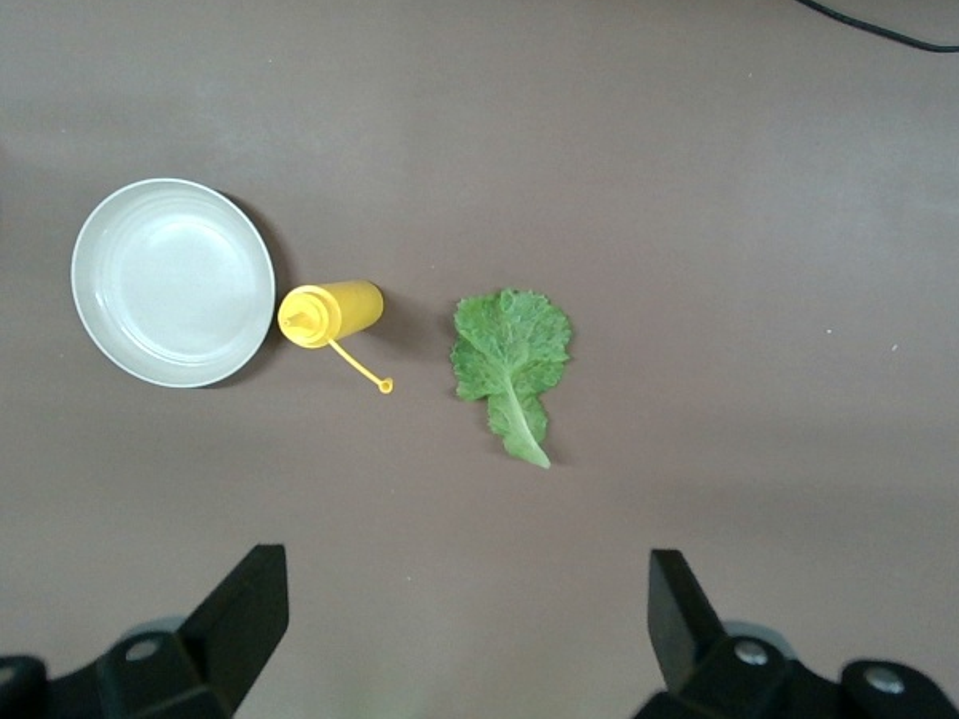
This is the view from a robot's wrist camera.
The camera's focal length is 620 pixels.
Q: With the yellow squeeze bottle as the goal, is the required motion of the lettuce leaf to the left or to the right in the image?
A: Left.
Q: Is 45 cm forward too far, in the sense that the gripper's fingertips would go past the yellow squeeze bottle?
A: Yep.
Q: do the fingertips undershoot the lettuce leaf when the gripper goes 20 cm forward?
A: Yep.
